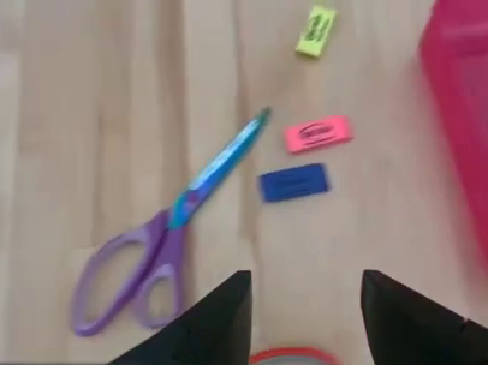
After rotating the image 360 degrees, does the purple-handled scissors appear to the left of the pink eraser at (310,136)? yes
If a grasp were aimed at the exact centre of this view, on which side of the purple-handled scissors would the gripper close, right or left? right
Scanning this photo from top to bottom, which of the pink eraser at (310,136) or the purple-handled scissors do you reach last? the purple-handled scissors
If a horizontal line sweeps up the photo from its bottom edge, which would it touch first, the purple-handled scissors or the pink eraser at (310,136)? the purple-handled scissors
